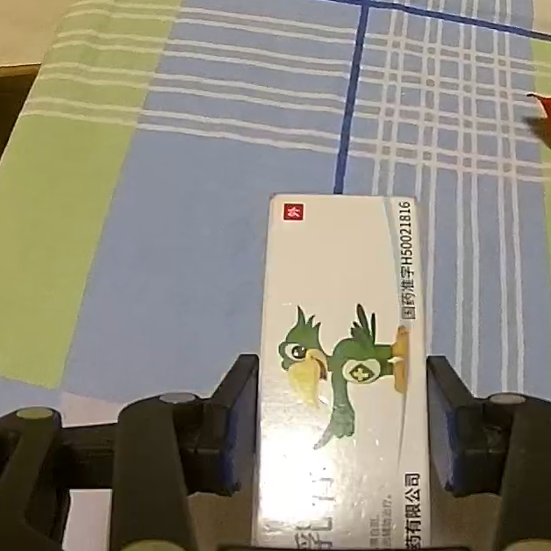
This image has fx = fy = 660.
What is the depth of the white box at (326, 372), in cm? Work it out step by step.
Real span ≈ 3.6 cm
Endpoints: (259, 370), (424, 375)
Apparent span = √((424 − 259)² + (375 − 370)²) = 165 px
Depth = focal length × real span ÷ apparent span = 660 × 3.6 ÷ 165 = 14.4 cm
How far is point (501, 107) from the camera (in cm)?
24.3
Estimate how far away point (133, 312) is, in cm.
19.2
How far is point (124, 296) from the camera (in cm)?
19.5
